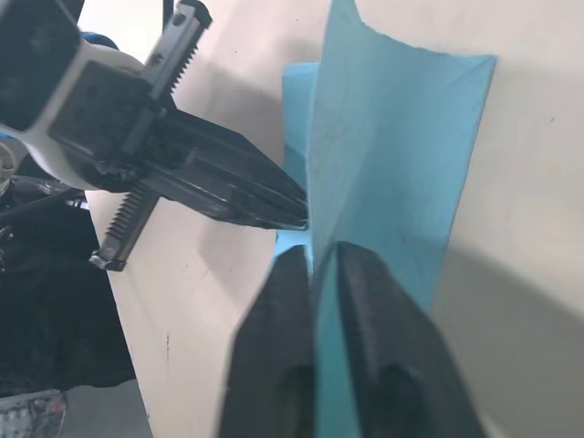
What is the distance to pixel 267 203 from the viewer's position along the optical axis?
0.394ft

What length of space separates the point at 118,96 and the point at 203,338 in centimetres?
11.3

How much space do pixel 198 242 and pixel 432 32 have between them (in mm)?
142

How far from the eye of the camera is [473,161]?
0.338 feet

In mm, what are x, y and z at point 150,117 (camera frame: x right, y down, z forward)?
(-55, -38, 137)

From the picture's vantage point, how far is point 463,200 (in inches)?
4.04

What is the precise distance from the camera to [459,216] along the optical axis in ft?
0.337

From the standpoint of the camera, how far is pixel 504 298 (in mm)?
93

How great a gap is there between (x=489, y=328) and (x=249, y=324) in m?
0.067

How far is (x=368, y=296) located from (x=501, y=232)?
0.168ft

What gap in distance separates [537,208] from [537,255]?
0.012 m

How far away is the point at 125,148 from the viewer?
0.134 meters

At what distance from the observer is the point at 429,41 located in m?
0.117

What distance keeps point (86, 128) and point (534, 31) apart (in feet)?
0.491

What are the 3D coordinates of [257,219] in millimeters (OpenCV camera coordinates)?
(-12, 1, 121)

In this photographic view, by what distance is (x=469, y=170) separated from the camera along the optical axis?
10.3 cm

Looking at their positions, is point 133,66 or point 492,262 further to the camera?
point 133,66

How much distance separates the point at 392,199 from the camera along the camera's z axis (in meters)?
0.108

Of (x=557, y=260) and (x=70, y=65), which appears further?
(x=70, y=65)

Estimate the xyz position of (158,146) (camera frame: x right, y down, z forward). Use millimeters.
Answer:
(-52, -28, 140)

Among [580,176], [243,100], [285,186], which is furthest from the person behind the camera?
[243,100]

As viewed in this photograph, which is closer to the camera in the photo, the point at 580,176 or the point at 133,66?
the point at 580,176

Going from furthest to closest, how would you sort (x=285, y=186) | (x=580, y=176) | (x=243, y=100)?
(x=243, y=100), (x=285, y=186), (x=580, y=176)
